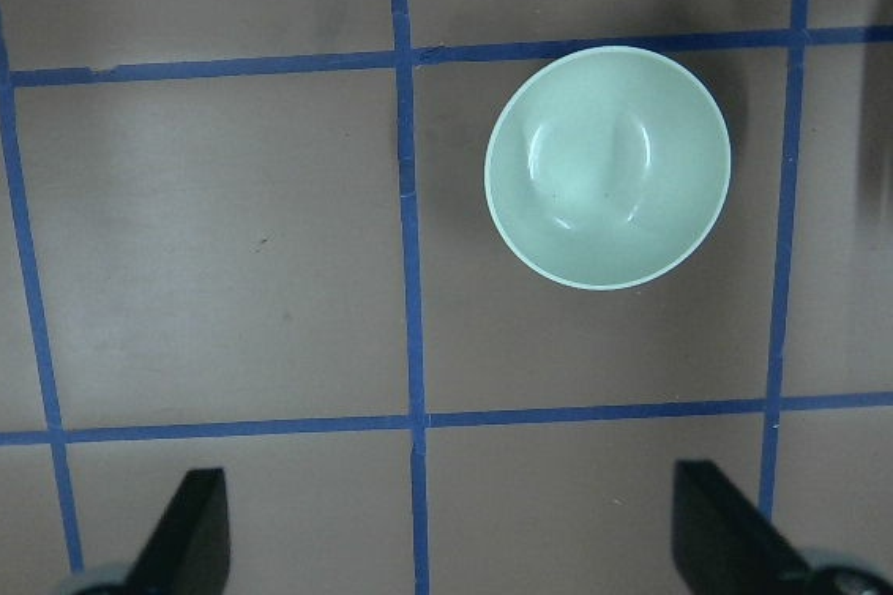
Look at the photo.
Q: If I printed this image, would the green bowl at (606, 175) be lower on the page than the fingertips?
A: No.
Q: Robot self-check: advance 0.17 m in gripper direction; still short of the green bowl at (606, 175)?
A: Yes.
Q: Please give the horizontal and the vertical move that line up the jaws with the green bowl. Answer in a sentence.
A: In the wrist camera view, aligning the jaws with the green bowl takes a move of 0.120 m to the right and 0.050 m up.
